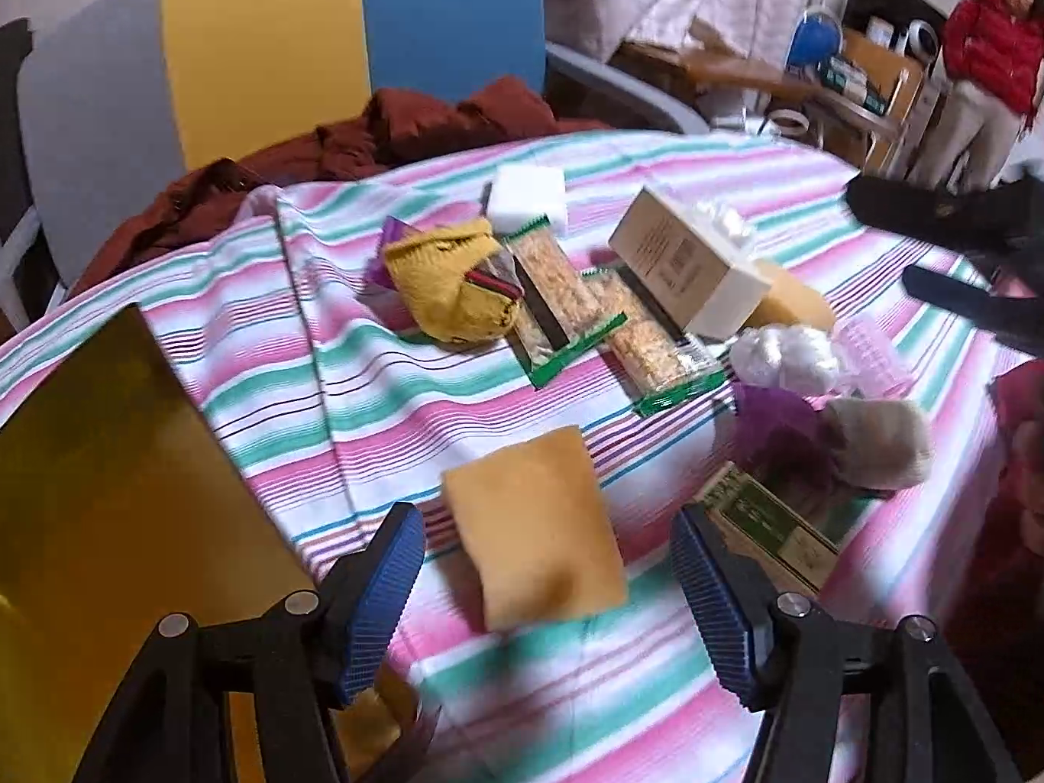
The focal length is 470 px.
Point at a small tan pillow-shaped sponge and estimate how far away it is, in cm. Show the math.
Position in the image: (535, 526)
Edges: (470, 556), (606, 511)
Size in the image = sqrt((606 - 470)**2 + (556 - 511)**2) = 143 px
Real size ~ 5.3 cm
Distance from the camera = focal length * real size / size in the image = 470 * 5.3 / 143 = 17.4 cm
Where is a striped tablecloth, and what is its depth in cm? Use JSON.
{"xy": [419, 385], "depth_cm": 23.2}
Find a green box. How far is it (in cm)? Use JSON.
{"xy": [775, 526], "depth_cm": 17.5}
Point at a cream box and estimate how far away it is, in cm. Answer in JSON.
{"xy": [683, 262], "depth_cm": 26.4}
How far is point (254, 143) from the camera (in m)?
0.655
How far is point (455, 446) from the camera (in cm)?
21.6
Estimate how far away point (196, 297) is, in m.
0.283
